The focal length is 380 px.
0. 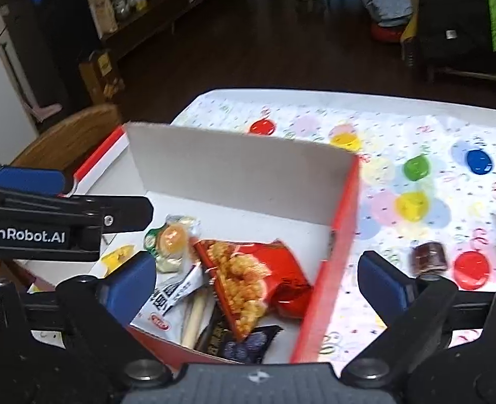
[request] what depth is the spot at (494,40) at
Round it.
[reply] Estimated at 142 cm.
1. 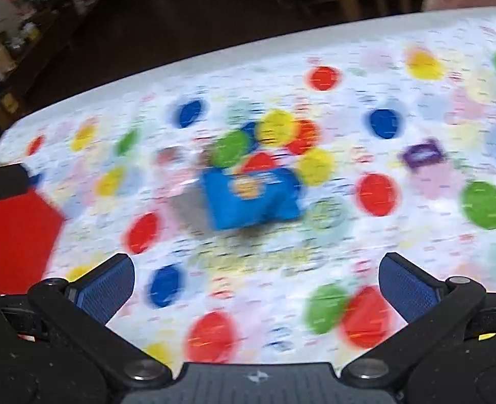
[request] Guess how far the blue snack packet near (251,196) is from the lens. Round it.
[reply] It's about 32 cm away.
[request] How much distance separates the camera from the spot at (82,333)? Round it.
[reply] Close to 7 cm.
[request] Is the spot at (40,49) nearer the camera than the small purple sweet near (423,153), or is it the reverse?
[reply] The small purple sweet near (423,153) is the nearer one.
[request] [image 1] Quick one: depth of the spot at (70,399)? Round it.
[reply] 5 cm, roughly.
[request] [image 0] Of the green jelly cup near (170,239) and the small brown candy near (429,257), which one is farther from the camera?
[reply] It would be the green jelly cup.
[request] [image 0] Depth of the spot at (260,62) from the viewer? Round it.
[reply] Close to 230 cm.
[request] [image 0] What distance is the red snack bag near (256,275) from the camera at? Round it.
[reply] That's 30 cm.
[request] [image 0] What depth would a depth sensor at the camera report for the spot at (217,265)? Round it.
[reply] Its depth is about 33 cm.
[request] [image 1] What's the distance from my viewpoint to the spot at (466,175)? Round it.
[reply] Looks like 30 cm.
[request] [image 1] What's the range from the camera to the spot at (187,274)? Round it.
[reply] Roughly 34 cm from the viewpoint.
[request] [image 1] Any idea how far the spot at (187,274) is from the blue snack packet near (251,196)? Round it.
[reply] Close to 10 cm.
